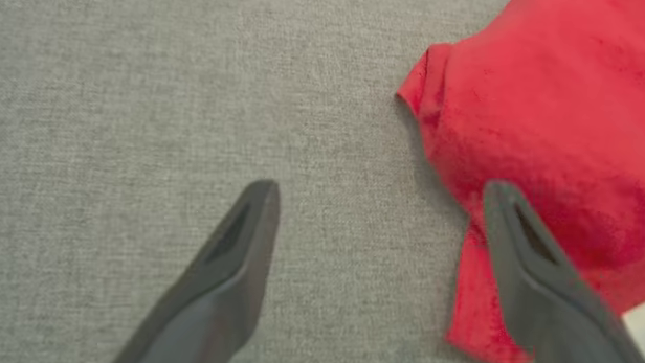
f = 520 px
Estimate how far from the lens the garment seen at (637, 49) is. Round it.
0.17 meters
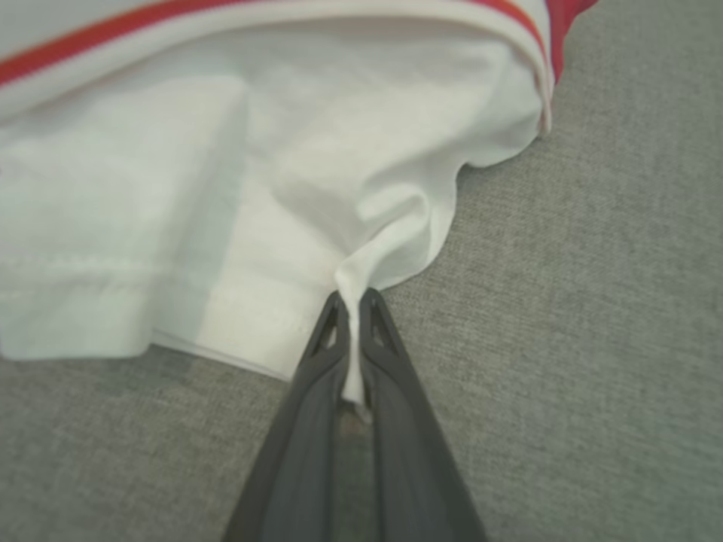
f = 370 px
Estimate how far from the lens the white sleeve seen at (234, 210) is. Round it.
0.09 meters
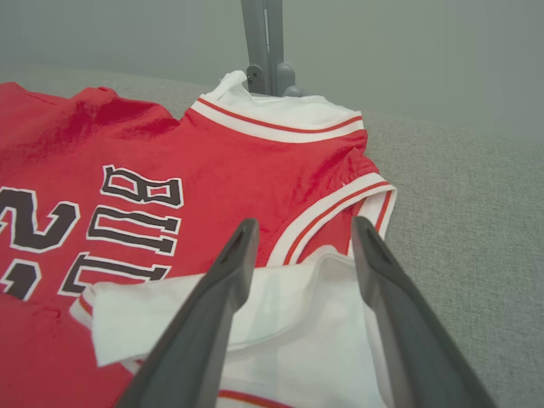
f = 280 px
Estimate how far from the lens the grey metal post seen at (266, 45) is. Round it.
0.55 meters
